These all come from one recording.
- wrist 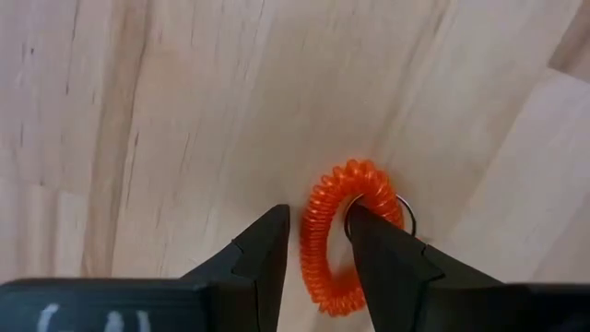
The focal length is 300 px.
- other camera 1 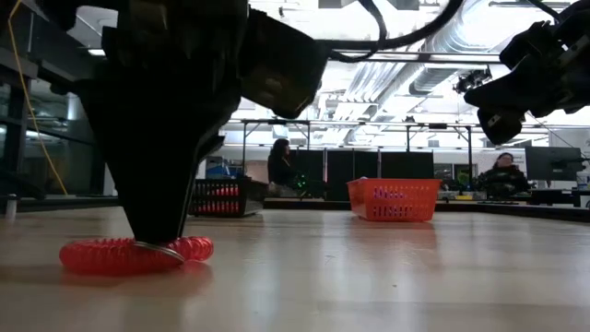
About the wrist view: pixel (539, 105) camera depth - 0.10 meters.
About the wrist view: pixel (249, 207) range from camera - 0.10 meters.
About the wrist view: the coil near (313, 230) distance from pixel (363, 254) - 0.02 meters.
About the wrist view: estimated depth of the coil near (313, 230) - 0.10 meters.
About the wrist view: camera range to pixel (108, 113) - 0.09 meters.
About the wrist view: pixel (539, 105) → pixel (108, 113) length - 0.14 meters.
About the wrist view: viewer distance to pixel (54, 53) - 0.08 meters.
